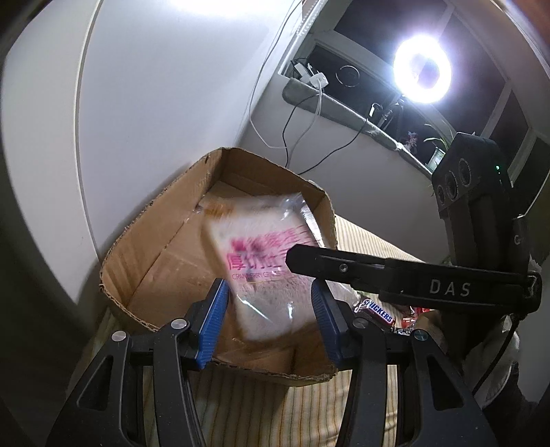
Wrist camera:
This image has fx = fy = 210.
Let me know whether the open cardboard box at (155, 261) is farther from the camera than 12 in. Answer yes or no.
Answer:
no
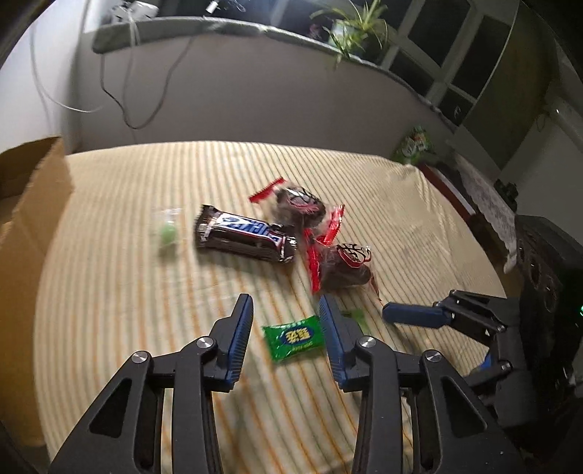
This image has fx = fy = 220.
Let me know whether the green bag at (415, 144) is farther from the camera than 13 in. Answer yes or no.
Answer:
yes
